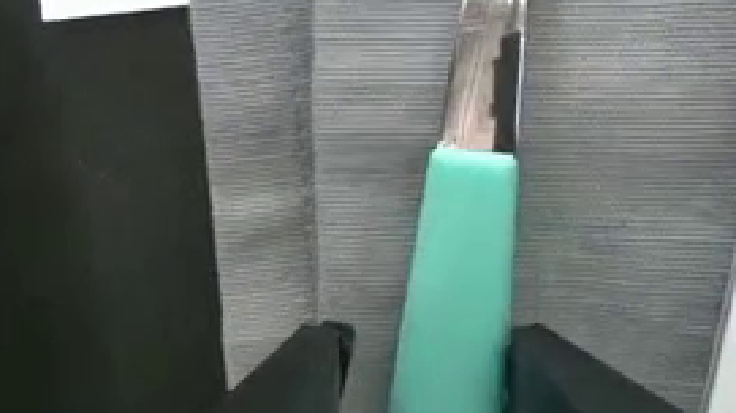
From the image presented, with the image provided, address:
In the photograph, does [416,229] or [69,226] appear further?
[69,226]

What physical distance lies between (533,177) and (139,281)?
0.195ft

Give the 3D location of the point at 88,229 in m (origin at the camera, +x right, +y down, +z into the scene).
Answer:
(-0.042, 0.003, 0.131)

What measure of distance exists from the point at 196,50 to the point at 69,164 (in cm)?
2.8

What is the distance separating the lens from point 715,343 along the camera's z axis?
0.110 metres

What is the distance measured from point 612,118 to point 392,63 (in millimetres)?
28

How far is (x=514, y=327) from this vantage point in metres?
0.112

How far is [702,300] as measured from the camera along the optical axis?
0.112 m

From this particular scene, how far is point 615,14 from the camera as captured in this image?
0.357ft

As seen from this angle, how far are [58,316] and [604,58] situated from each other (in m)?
0.088

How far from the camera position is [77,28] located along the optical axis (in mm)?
126

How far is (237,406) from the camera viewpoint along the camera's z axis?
81mm

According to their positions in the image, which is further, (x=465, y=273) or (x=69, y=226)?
(x=69, y=226)

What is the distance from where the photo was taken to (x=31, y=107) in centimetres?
13.0

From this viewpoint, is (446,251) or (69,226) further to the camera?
(69,226)

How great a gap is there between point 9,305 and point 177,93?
0.147 ft

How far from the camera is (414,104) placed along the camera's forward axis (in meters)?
0.115

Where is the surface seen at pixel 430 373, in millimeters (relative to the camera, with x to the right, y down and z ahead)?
(8, 21, 109)

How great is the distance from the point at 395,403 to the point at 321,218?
0.027 metres

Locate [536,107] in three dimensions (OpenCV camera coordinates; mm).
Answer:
(21, -12, 113)

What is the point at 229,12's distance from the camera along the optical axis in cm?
11.7
